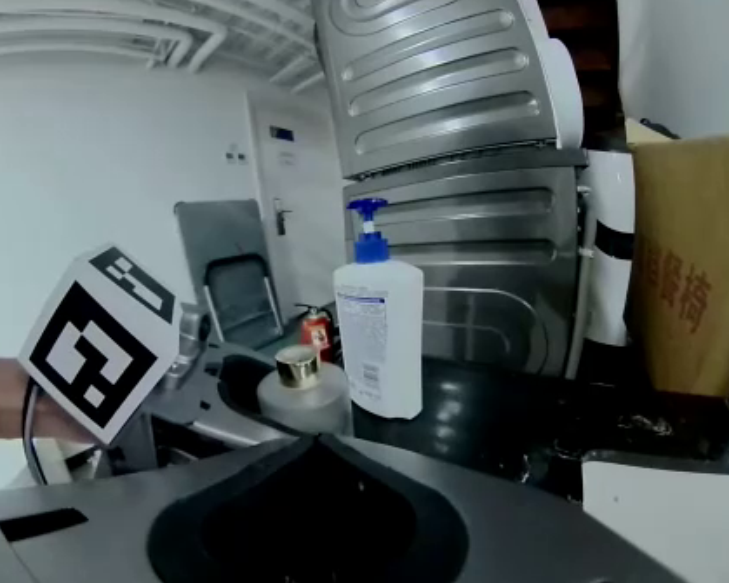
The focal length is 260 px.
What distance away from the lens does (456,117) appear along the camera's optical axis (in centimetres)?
46.3

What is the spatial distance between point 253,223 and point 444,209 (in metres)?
1.563

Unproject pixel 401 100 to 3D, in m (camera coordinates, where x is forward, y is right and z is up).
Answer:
(0.501, 0.090, 0.402)

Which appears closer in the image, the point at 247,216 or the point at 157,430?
the point at 157,430

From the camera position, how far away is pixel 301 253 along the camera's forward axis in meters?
2.395

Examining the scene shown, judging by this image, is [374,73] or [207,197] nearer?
[374,73]

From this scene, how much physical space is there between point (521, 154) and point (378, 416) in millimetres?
492

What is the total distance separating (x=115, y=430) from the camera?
76mm

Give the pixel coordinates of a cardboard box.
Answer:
(714, 286)

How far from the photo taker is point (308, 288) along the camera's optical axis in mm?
2482

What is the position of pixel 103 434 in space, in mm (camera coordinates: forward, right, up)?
(73, -117, -65)

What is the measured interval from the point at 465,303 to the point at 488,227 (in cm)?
16.1

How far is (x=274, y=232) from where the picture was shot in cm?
210.6

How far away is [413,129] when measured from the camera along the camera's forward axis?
1.671 feet

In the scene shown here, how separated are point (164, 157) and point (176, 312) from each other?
1.864 m

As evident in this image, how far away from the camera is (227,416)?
0.381 feet

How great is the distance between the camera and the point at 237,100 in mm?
1711

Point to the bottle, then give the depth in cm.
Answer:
(301, 387), 15.0 cm

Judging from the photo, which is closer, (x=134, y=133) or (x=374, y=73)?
(x=374, y=73)
